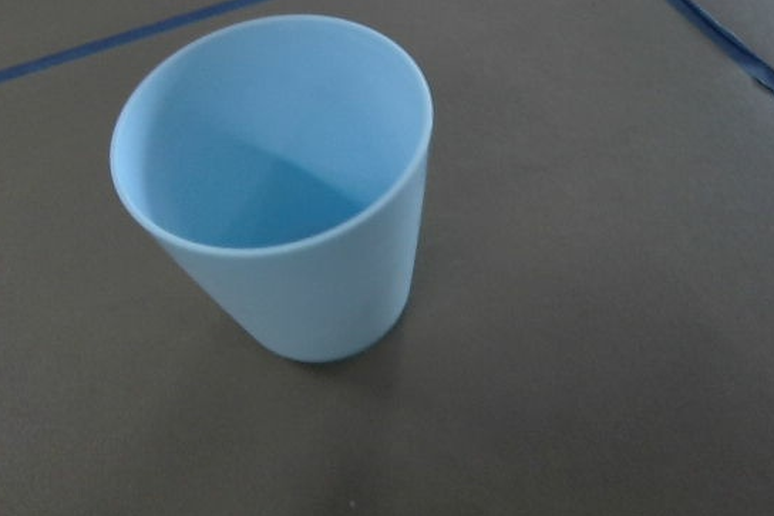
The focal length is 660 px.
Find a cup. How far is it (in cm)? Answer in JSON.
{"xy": [271, 147], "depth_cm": 20.3}
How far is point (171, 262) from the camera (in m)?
0.24
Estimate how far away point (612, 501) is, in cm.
17.6
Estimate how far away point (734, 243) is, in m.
0.22
